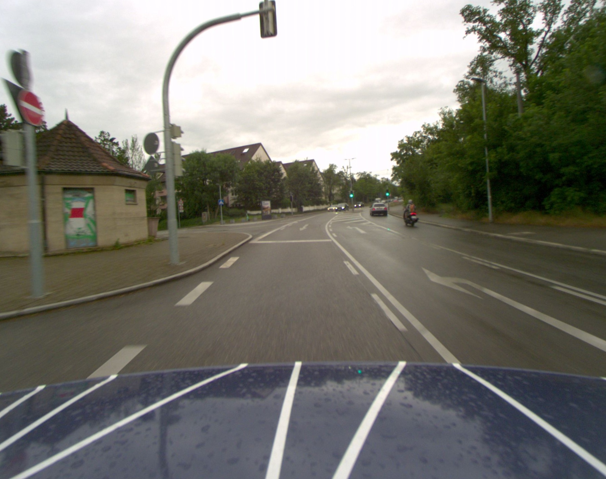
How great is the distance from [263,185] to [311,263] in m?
40.6

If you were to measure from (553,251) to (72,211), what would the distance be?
49.4 ft

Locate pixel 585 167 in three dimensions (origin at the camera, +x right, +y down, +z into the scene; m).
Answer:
(11.62, -3.00, 12.59)

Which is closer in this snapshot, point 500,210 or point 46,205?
point 46,205

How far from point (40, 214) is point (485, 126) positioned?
1937 cm

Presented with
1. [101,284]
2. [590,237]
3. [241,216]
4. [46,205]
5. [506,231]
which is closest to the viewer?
[101,284]

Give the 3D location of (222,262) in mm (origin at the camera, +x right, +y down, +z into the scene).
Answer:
(-2410, 668, 9244)

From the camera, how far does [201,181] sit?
43.1 metres

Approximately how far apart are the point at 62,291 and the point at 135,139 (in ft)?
191

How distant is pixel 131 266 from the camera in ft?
27.4

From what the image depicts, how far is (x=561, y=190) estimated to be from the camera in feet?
52.3

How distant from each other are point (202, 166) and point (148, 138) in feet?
122

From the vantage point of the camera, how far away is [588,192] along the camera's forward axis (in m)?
13.5

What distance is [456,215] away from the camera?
80.4 ft

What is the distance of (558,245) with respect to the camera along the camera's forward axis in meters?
9.86

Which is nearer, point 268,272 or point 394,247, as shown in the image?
point 268,272

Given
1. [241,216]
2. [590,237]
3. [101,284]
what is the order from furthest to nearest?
[241,216], [590,237], [101,284]

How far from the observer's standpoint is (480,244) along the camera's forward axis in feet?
38.1

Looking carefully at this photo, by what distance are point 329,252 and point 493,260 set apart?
4.83 meters

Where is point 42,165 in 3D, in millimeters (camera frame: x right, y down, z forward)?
(-8106, -2290, 9252)

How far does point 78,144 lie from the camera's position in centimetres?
1074

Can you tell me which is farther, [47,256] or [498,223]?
[498,223]

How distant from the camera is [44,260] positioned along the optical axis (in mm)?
9165
